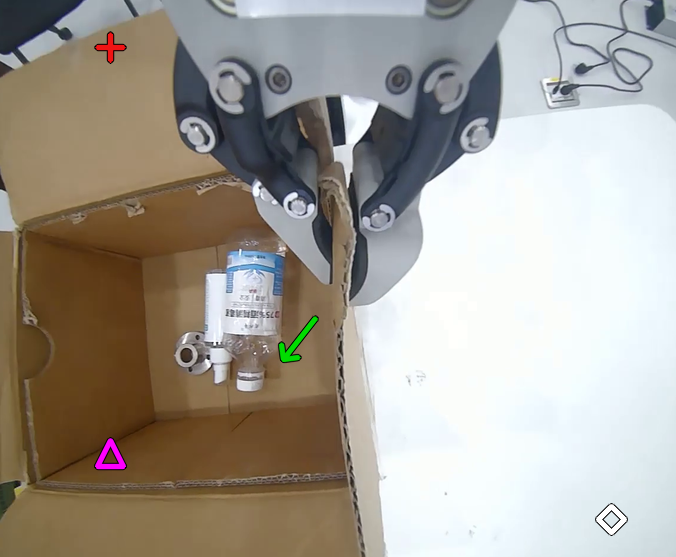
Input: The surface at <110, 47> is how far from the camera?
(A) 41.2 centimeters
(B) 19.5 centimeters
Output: B
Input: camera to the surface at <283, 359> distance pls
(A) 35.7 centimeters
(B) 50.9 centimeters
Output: A
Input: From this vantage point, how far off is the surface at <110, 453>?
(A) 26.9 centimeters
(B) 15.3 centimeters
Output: A
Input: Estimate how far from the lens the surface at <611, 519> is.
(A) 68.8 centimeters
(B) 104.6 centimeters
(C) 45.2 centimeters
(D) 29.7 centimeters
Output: D
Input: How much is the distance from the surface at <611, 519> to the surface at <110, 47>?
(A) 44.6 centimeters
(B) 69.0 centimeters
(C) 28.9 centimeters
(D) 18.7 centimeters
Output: B
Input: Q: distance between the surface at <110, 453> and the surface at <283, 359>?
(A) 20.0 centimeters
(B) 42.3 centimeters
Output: A
